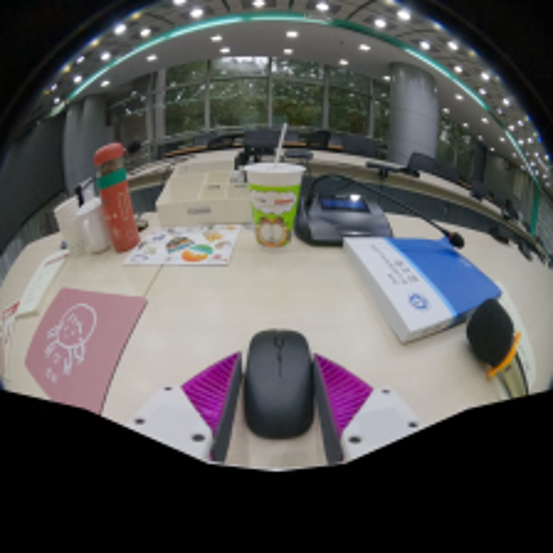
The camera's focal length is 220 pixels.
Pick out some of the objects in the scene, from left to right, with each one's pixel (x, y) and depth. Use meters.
red bottle: [112, 183]; 0.277 m
beige storage box: [198, 193]; 0.433 m
black office chair: [206, 139]; 3.363 m
black office chair: [220, 141]; 2.151 m
green paper cup: [272, 188]; 0.285 m
black office chair: [319, 139]; 2.240 m
black office chair: [354, 144]; 2.472 m
black office chair: [420, 161]; 2.416 m
blue and white book: [423, 287]; 0.251 m
black conference microphone: [453, 238]; 0.329 m

